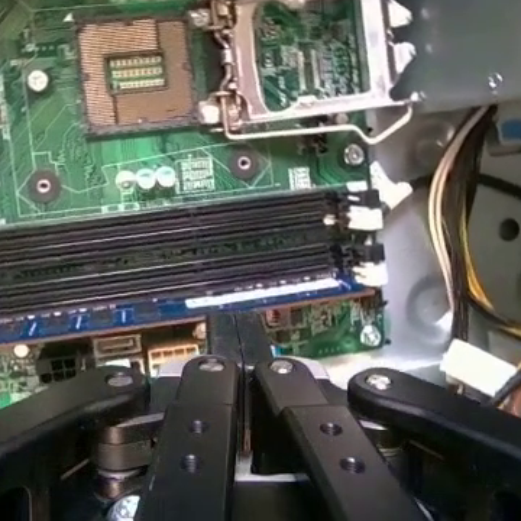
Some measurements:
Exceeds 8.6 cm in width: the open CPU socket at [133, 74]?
no
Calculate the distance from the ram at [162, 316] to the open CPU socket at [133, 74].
roughly 8.7 cm
